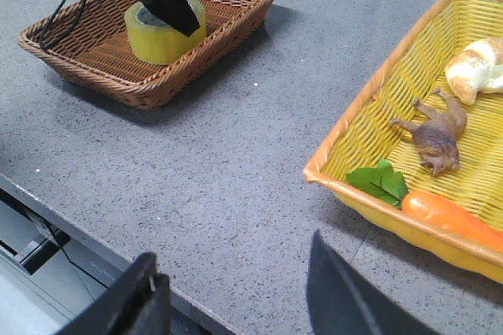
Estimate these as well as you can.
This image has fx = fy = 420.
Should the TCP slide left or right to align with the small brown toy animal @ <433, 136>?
From what I can see, right.
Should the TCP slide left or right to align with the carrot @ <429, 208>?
From what I can see, right.
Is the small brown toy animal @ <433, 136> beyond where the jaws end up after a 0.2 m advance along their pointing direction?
yep
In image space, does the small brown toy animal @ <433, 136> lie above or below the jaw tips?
In the camera image, the small brown toy animal @ <433, 136> is above the jaw tips.
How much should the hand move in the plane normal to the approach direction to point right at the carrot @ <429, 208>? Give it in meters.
Shift 0.161 m right and 0.084 m down.
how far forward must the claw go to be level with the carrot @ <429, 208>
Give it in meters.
0.215 m along the approach axis.
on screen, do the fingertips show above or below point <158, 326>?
In the photo, the fingertips are above point <158, 326>.
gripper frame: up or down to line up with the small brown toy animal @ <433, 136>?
It's down.
